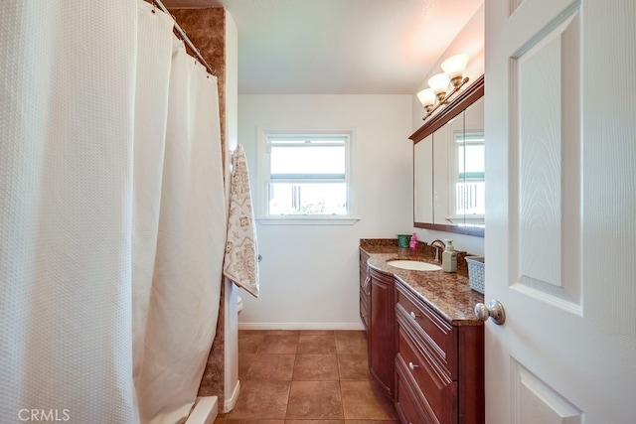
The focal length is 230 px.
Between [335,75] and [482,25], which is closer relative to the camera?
[482,25]

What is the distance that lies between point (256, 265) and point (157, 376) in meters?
0.66

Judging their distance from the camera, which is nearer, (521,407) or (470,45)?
(521,407)

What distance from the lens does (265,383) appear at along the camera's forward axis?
64.3 inches

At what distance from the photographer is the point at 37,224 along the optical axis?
59 centimetres

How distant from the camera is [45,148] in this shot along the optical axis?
1.98ft

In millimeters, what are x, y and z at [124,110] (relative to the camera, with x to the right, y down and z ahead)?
(-591, -310, 712)

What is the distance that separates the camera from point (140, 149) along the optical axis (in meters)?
0.91

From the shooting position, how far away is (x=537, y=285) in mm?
539

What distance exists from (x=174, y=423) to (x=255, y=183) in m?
1.86

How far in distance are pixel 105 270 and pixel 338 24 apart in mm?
1777

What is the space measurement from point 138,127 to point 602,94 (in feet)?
4.24

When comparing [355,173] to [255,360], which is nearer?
[255,360]

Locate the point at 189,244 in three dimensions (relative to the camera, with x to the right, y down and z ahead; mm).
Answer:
(-649, 165, 1175)

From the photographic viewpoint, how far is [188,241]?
3.84 feet

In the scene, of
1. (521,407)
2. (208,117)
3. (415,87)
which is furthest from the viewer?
(415,87)

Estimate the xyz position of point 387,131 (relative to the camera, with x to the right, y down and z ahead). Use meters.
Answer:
(0.72, -0.84, 2.43)

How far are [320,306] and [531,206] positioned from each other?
2.15 meters

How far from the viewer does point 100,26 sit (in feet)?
2.24

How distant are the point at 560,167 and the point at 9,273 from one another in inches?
48.6

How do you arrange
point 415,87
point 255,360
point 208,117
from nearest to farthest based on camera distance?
point 208,117 → point 255,360 → point 415,87

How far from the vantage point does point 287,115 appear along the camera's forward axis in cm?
243

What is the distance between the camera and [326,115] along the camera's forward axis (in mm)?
2432
